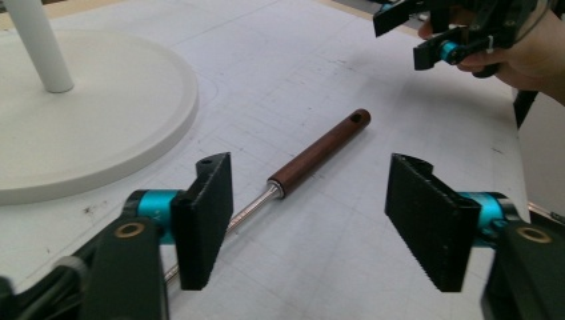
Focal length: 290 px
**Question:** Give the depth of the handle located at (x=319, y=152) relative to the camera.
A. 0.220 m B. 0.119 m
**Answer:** A

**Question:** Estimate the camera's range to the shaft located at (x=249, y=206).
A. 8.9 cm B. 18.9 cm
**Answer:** B

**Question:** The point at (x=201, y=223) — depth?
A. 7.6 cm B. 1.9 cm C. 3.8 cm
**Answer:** A

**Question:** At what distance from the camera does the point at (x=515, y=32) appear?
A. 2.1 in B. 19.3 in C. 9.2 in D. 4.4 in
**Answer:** C

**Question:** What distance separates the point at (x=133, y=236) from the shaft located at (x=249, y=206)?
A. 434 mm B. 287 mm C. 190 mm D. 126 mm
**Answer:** D

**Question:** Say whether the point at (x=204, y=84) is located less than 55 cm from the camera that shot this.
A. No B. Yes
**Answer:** B

